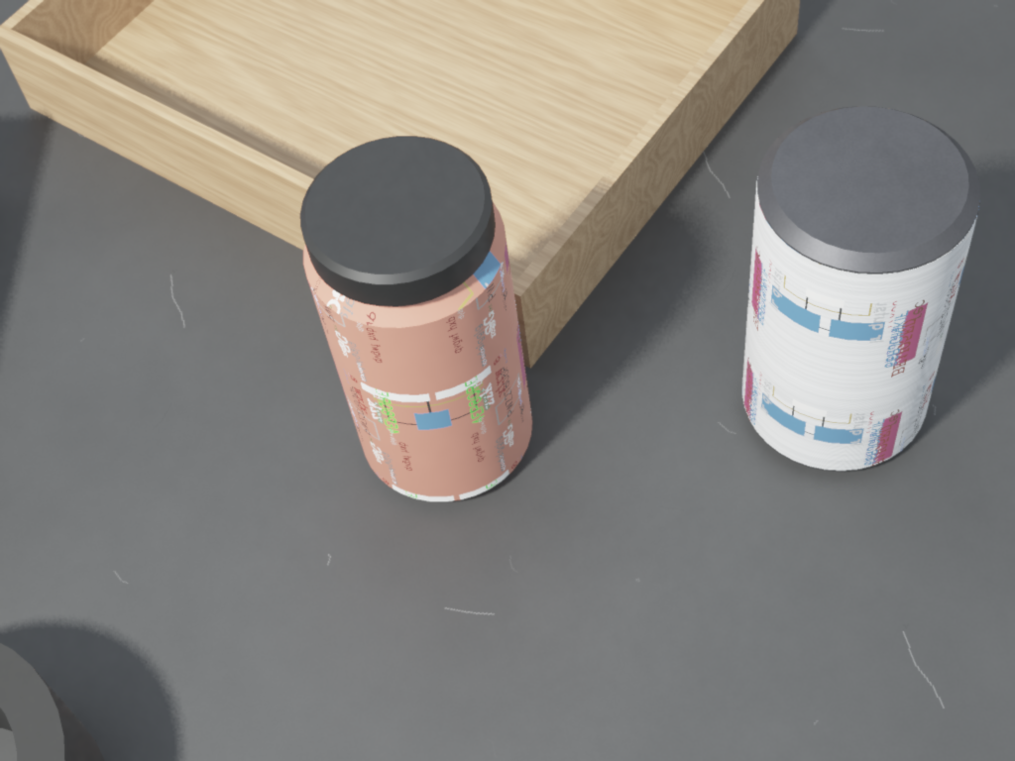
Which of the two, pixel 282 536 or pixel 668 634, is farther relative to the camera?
pixel 282 536

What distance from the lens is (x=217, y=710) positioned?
507 mm

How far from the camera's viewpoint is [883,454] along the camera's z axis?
52.7cm

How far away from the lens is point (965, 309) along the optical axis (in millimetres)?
570

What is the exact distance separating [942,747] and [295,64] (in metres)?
0.397

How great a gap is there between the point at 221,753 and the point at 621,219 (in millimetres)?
247

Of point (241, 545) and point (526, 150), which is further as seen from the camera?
point (526, 150)

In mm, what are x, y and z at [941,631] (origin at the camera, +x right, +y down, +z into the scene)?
(143, 83, 499)

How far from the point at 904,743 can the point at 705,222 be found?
223mm

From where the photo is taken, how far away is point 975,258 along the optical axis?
0.583m

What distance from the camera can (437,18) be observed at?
0.680 metres

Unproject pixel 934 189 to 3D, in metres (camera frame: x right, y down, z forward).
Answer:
(0.126, -0.057, 0.447)

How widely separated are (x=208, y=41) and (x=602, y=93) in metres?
0.183

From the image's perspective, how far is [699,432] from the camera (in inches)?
21.66

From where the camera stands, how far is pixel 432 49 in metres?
0.669

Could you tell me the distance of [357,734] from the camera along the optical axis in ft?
1.632

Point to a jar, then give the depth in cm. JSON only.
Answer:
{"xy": [419, 314], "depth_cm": 44.9}

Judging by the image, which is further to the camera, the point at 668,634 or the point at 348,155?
the point at 668,634
